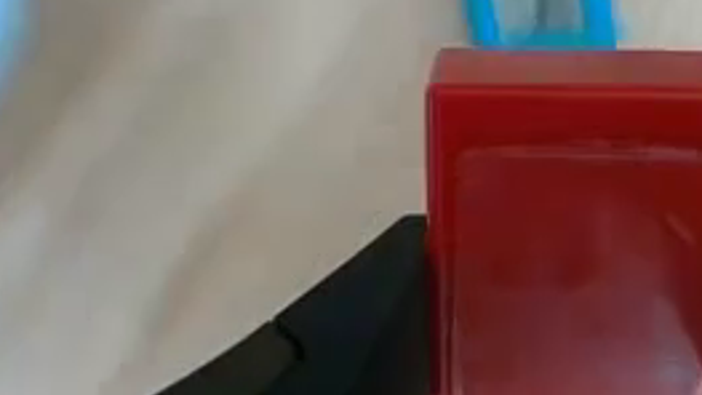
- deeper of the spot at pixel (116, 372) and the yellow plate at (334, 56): no yellow plate in view
